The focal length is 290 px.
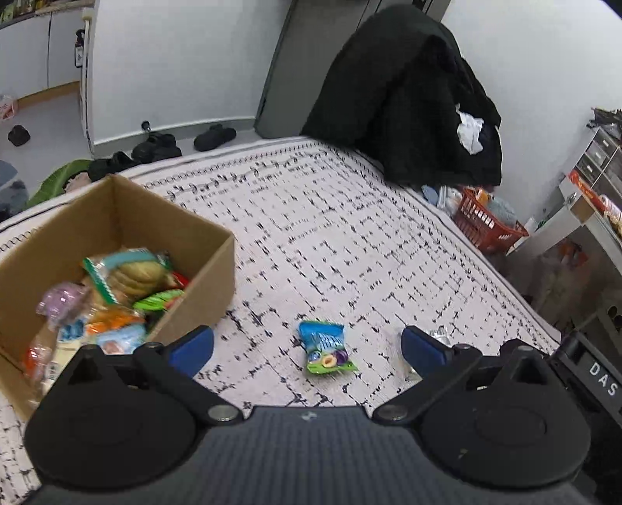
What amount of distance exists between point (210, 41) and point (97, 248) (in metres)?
1.191

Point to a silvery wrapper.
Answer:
[439,336]

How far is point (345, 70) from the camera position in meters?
0.460

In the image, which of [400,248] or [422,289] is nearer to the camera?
[422,289]

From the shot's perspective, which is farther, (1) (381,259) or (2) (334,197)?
(2) (334,197)

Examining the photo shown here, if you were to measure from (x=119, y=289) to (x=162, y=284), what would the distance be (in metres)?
0.040

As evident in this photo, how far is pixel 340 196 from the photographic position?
0.427m

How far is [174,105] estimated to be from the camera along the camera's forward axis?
1074 millimetres

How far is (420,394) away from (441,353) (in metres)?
0.038

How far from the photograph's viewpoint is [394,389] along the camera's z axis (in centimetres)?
24.8

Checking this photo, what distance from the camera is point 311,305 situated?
29.5cm

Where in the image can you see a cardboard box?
(202, 268)

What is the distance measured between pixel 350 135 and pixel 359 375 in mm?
420

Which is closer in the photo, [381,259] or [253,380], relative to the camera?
[253,380]

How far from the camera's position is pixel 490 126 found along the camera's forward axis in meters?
0.546

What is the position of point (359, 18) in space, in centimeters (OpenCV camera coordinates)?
(20.2, -94.2, 82.3)

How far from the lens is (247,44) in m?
1.051

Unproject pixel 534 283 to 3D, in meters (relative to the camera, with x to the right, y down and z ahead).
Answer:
(0.646, 0.070, 0.636)

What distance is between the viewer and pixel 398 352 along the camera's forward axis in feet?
0.917

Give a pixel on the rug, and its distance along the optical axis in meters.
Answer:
[311,233], 0.362 meters
